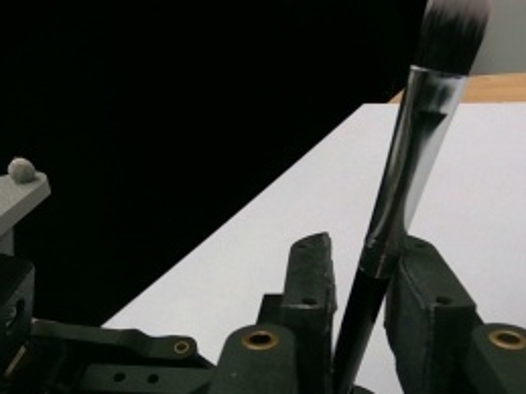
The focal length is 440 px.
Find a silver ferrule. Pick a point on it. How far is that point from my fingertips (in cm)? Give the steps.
Where the fingertips would meet: at (356, 269), depth ≈ 11.2 cm
Silver ferrule: at (435, 88), depth ≈ 7.0 cm
Forward = object depth - fingertip depth = 7.0 - 11.2 = -4.2 cm
Right of the fingertips ≈ 0.9 cm
Down from the fingertips ≈ -3.1 cm
Straight-line distance = sqrt(forward^2 + right^2 + down^2) = sqrt((-4.2)^2 + 0.9^2 + (-3.1)^2) = 5.3 cm
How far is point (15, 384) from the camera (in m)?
0.120
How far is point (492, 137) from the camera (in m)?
0.401
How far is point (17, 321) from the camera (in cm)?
11.3
